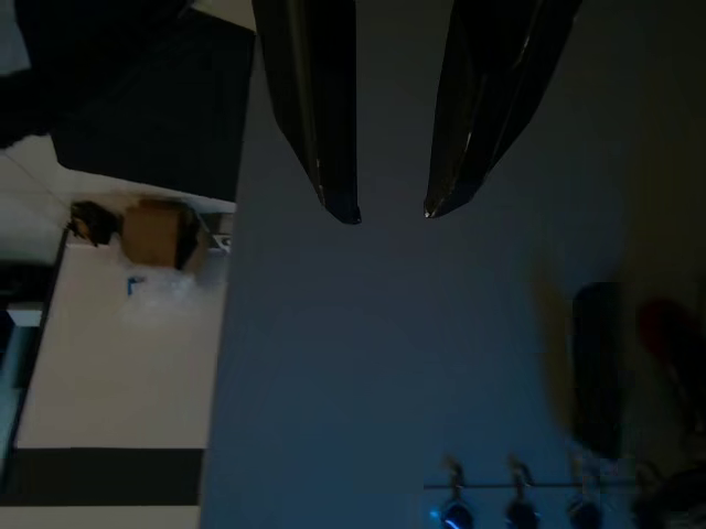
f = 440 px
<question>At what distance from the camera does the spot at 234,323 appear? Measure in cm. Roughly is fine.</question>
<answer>33 centimetres</answer>
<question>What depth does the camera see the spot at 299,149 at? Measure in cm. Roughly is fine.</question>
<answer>8 centimetres</answer>
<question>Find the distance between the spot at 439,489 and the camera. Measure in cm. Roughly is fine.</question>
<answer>29 centimetres</answer>
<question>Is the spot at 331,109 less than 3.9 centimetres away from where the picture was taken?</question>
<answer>no</answer>
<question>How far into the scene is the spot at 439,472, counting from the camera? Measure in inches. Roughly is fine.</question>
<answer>11 inches</answer>
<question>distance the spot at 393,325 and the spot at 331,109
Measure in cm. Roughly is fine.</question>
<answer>26 centimetres</answer>
